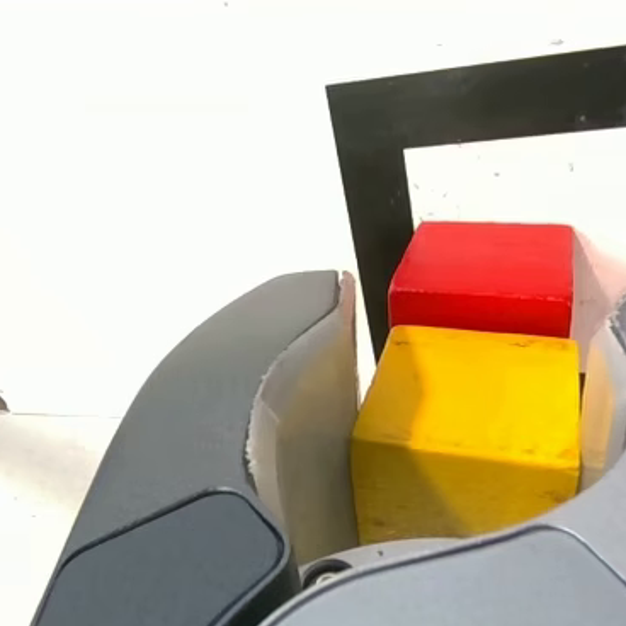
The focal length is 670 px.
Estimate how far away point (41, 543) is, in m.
0.319
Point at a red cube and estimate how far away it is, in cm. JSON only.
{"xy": [485, 278], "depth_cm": 14.6}
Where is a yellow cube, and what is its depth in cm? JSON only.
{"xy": [468, 429], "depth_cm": 11.5}
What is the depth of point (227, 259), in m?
0.205
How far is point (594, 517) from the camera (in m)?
0.065
